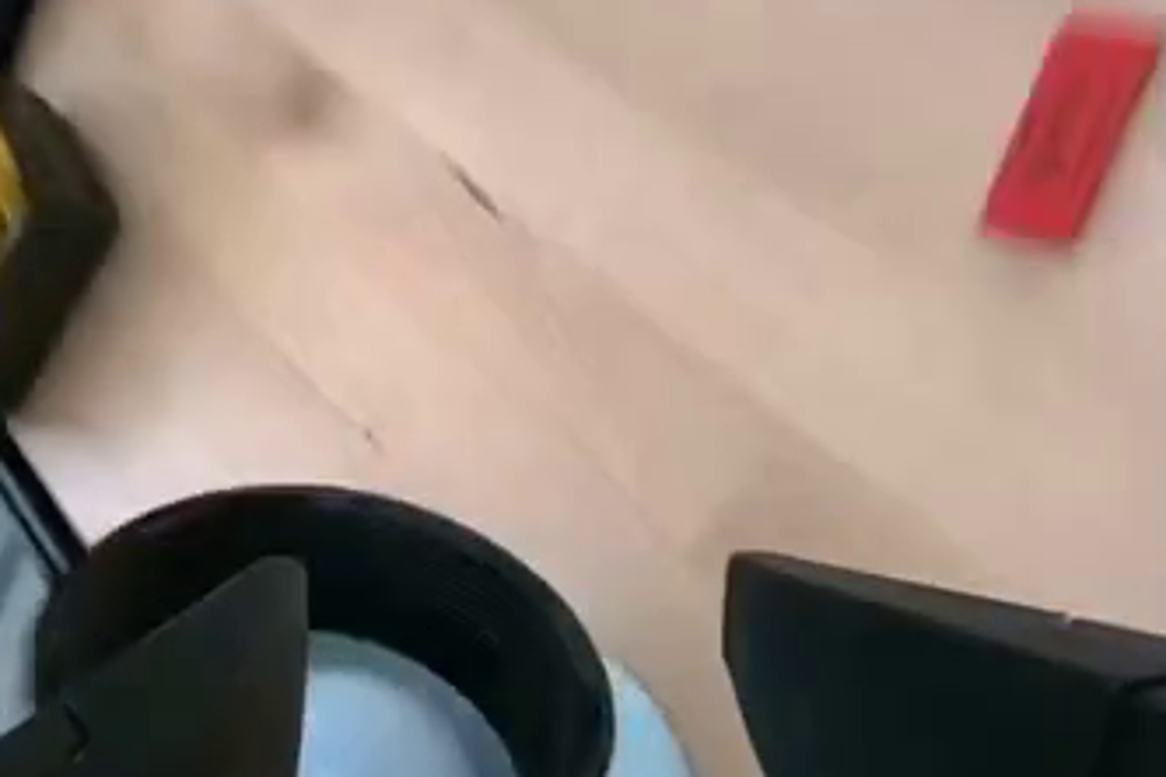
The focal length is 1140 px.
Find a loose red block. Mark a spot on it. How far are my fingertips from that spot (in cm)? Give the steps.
Where the fingertips would meet: at (533, 608), depth ≈ 10.9 cm
Loose red block: at (1069, 131), depth ≈ 25.0 cm
Forward = object depth - fingertip depth = 25.0 - 10.9 = 14.1 cm
Right of the fingertips ≈ 13.3 cm
Down from the fingertips ≈ -8.1 cm
Straight-line distance = √(forward² + right² + down²) = √(14.1² + 13.3² + (-8.1)²) = 21.0 cm
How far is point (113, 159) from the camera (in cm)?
49.0
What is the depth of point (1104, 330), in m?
0.245
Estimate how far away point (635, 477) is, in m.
0.319
